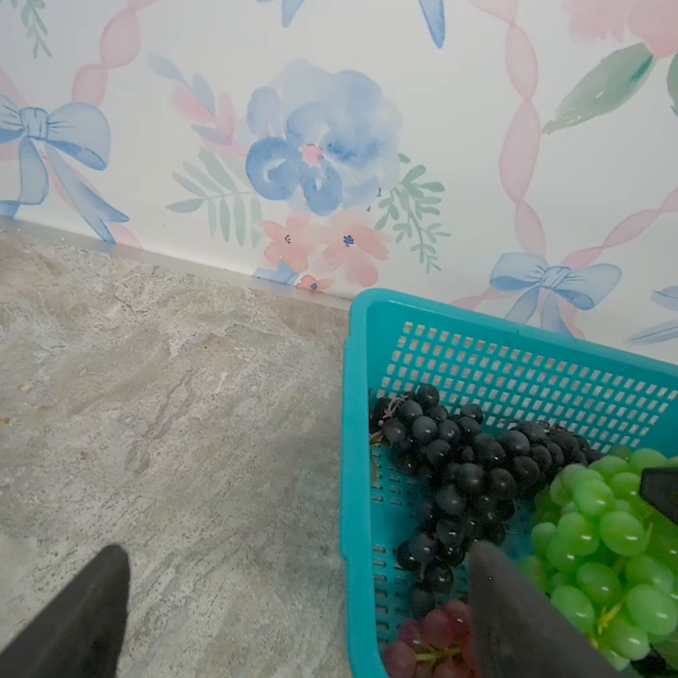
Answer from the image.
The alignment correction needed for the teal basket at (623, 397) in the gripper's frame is 28 centimetres to the right and 15 centimetres down.
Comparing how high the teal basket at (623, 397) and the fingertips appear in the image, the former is higher.
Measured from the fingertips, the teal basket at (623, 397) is 41 centimetres away.
